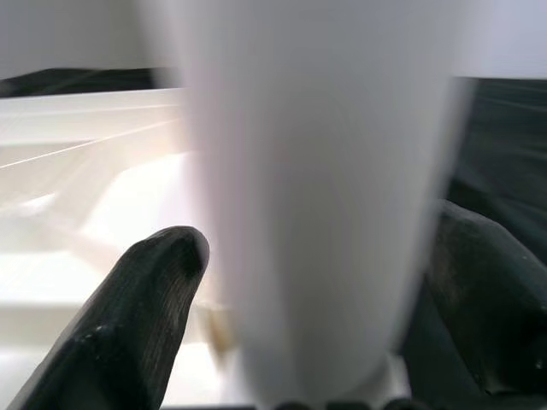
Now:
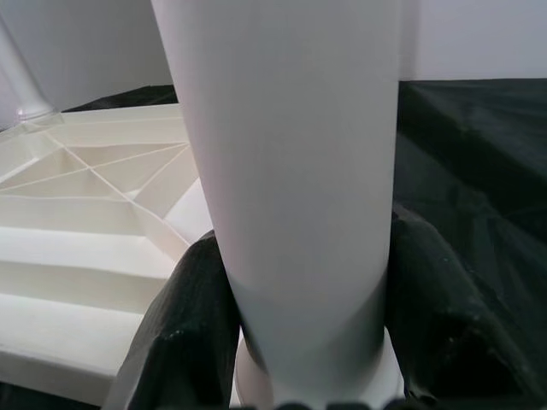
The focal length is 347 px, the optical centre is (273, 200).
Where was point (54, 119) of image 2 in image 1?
out of view
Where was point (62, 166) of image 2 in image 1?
out of view
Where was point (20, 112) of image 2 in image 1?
out of view
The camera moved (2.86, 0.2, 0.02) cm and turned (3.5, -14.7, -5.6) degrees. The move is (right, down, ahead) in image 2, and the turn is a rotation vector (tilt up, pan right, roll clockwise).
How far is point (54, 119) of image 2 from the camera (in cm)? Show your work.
Match in image 1: out of view, so can't triangulate
Estimated depth ≈ 44.2 cm
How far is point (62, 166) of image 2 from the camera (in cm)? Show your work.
Match in image 1: out of view, so can't triangulate
Estimated depth ≈ 33.1 cm
